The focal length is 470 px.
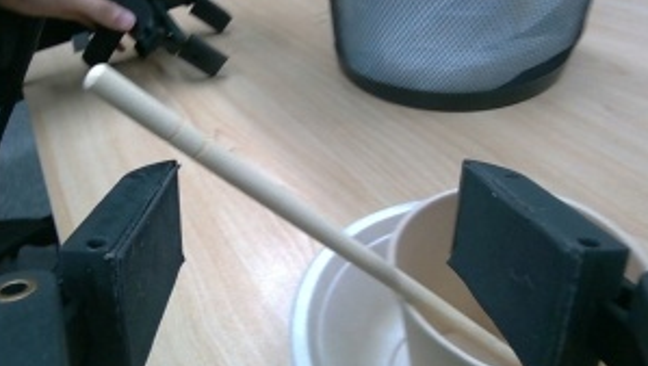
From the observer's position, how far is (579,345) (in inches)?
3.03

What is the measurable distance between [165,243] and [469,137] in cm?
27.7

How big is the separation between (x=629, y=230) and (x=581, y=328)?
223mm

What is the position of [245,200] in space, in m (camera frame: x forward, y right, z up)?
(0.297, -0.050, -0.011)

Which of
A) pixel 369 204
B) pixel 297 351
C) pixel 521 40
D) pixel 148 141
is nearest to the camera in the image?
pixel 297 351

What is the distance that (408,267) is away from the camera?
0.166m

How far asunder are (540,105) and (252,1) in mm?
356

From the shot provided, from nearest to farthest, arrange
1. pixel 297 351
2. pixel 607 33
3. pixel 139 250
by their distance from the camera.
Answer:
pixel 139 250 → pixel 297 351 → pixel 607 33

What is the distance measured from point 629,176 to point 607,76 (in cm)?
11.8

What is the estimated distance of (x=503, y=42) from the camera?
1.071 ft

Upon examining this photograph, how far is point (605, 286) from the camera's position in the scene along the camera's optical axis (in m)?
0.074

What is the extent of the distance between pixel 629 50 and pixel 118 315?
452 mm

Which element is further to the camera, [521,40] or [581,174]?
[521,40]

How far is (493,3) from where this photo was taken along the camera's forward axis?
30.7 centimetres

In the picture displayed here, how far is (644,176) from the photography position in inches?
11.51

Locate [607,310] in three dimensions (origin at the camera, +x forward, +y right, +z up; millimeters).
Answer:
(74, 41, -19)

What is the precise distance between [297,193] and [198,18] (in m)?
0.283

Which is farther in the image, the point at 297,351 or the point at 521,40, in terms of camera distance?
the point at 521,40

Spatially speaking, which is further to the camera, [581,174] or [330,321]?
[581,174]

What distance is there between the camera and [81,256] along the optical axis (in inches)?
2.55

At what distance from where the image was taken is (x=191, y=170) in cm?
32.4

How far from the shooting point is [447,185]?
0.972 feet

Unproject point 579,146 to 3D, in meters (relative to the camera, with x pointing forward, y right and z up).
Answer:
(0.316, 0.162, 0.024)
